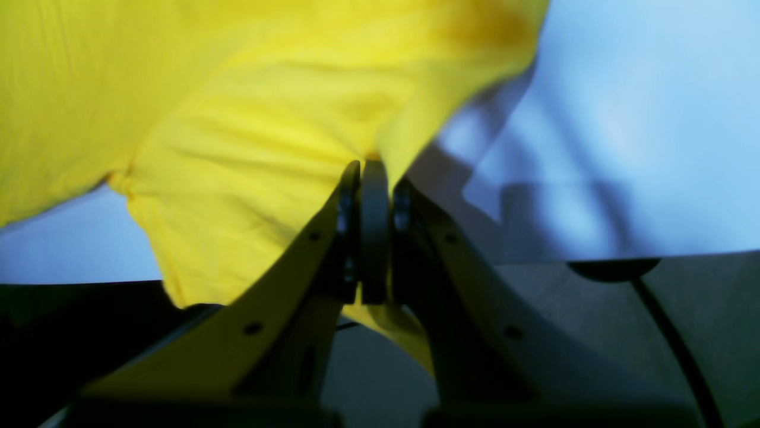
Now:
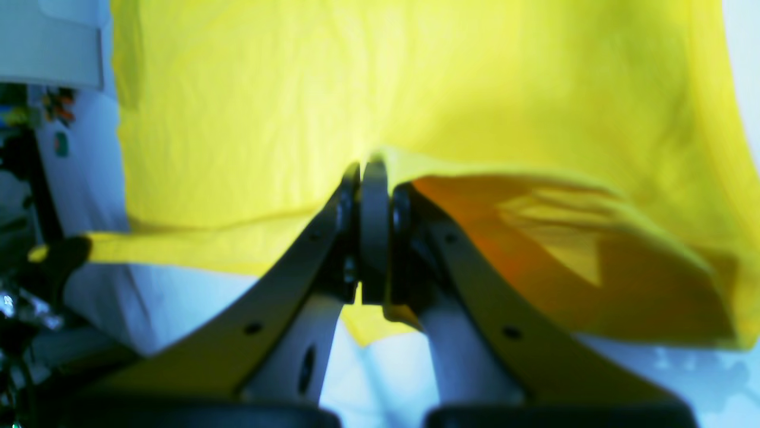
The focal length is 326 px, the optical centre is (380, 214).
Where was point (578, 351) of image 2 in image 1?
on the gripper
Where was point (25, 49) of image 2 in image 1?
out of view
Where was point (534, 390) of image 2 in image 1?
on the gripper
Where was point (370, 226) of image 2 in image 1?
moved
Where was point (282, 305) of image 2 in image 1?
on the gripper
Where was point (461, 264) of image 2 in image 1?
on the gripper
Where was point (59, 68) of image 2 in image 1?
out of view
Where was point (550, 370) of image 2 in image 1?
on the gripper
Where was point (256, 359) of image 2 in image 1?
on the gripper
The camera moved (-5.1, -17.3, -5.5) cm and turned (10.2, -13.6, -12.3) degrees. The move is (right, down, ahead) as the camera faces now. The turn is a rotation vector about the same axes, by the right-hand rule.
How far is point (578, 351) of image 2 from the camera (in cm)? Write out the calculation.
In image 1: it moves with the camera, so can't triangulate
Estimated depth ≈ 5.3 cm
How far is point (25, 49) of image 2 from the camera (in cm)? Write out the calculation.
In image 1: out of view, so can't triangulate
Estimated depth ≈ 44.9 cm
